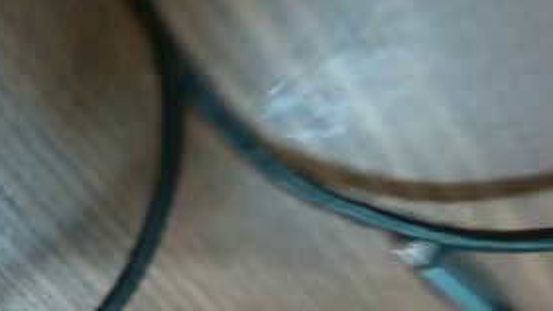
> I want to know how far point <117, 180> is from the camera. Measure in millimeters. A rough figure will do. Digits only.
137
> I want to know how far point <471, 130> is from the camera. Measure in millimeters. A rough figure will do. Digits only.
156
> I want to know how far point <382, 134> is from the camera. Measure in millimeters. A rough figure will do. Digits only.
150
> I want to know how far point <416, 54> is from the camera. Measure in millimeters. A rough figure will do. Digits only.
145
> I want to know how far point <491, 14> is from the camera. Measure in millimeters. A rough figure will do. Digits only.
147
> I want to know how far point <520, 103> is from the camera. Measure in millimeters. A rough figure will do. Digits only.
157
> How far into the scene is point <182, 256>, counting from the camera? Measure in millimeters. A rough figure will do. Digits only.
149
> What's the length of the vector from point <117, 180> to point <182, 256>? Measure in millimeters. A rough figure will do. Digits only.
25
